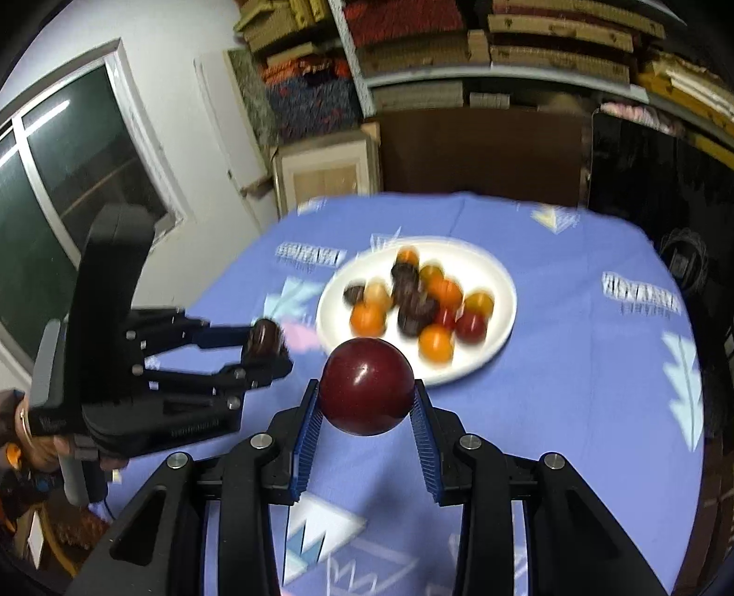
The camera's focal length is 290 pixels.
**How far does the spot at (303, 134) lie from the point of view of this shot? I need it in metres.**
~1.355 m.

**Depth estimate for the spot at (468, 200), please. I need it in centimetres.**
~56.5 cm.

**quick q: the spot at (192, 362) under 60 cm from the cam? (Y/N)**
Y.

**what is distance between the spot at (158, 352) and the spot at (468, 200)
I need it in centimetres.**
~59.6 cm.

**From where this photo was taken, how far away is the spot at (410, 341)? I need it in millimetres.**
~341 mm.

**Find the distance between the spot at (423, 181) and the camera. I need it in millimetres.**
~1135 mm.

